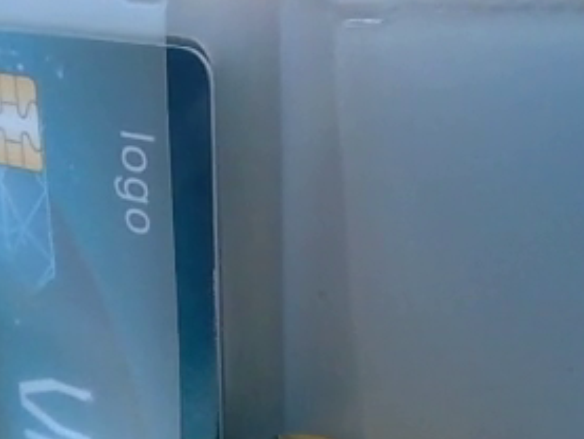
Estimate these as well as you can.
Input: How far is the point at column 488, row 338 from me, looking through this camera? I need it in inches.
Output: Around 3.1 in.
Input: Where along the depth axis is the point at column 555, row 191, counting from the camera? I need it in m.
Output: Around 0.070 m.
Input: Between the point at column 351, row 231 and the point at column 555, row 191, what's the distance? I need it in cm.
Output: Around 2.0 cm.
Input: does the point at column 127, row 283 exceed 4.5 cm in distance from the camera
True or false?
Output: True.
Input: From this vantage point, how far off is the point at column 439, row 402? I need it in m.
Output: Around 0.082 m.
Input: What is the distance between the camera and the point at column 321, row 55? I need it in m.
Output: Around 0.075 m.
